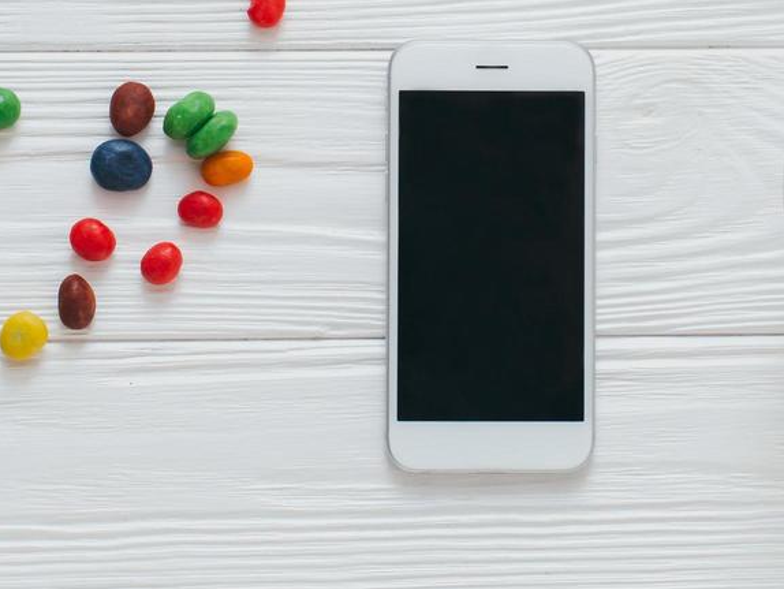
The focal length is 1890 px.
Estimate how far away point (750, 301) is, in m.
0.61
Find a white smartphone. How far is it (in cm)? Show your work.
Pixel: (488, 254)
Edge pixels: (488, 468), (492, 43)
Size in the image = √((492 − 488)² + (468 − 43)²) = 425 px
Physical size ≈ 13.5 cm
Distance = focal length × physical size ÷ size in the image = 1890 × 13.5 ÷ 425 = 60.0 cm
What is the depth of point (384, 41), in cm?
61.5
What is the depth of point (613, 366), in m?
0.61
